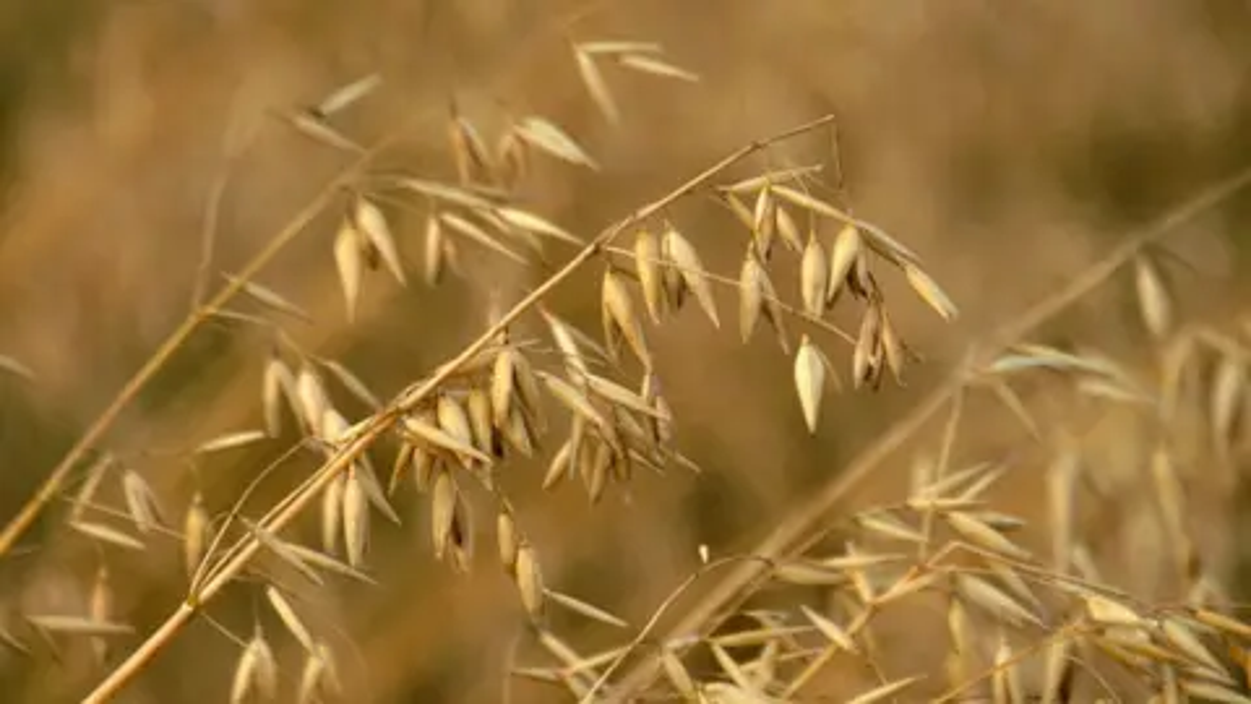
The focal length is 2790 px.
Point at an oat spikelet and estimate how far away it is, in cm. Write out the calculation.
Pixel: (350, 264)
Opposite edges: (345, 220), (353, 319)
Span in the image = √((353 − 345)² + (319 − 220)²) = 99 px
Physical span ≈ 2.3 cm
Depth = focal length × physical span ÷ span in the image = 2790 × 2.3 ÷ 99 = 64.8 cm
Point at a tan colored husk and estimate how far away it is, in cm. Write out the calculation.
Pixel: (355, 517)
Opposite edges: (355, 468), (355, 567)
Span in the image = 567 − 468 = 99 px
Physical span ≈ 2.1 cm
Depth = focal length × physical span ÷ span in the image = 2790 × 2.1 ÷ 99 = 59.2 cm
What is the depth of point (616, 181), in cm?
86.2
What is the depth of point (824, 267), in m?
0.592
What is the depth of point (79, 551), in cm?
77.5
